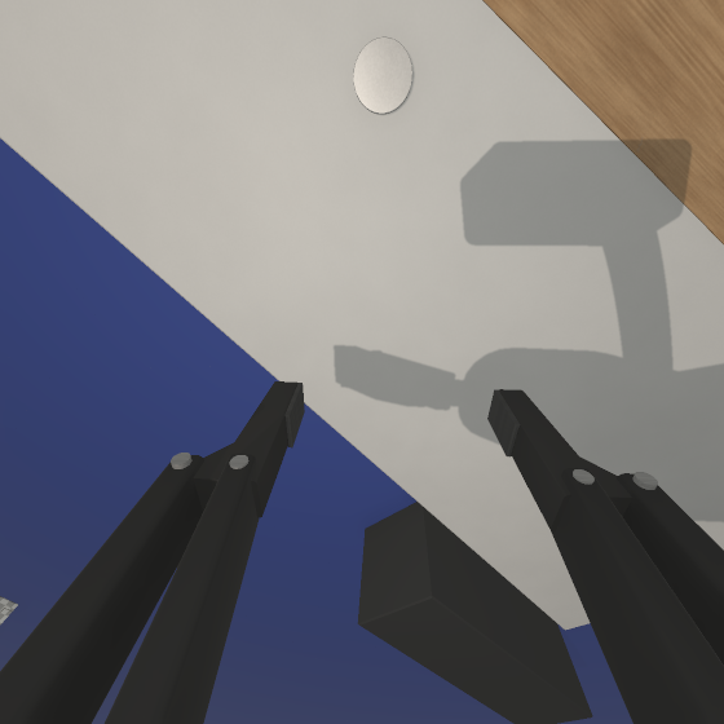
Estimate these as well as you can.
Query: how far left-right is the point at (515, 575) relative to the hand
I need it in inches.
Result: Right by 4 in.
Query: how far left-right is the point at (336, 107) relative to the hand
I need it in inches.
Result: Left by 1 in.
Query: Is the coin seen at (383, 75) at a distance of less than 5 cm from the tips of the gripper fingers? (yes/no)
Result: No.
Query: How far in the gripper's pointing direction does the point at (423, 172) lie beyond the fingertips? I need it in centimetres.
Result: 5 cm.
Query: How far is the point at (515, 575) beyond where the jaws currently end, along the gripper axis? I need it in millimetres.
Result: 48 mm.
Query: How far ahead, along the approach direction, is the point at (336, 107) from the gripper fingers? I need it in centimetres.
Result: 5 cm.
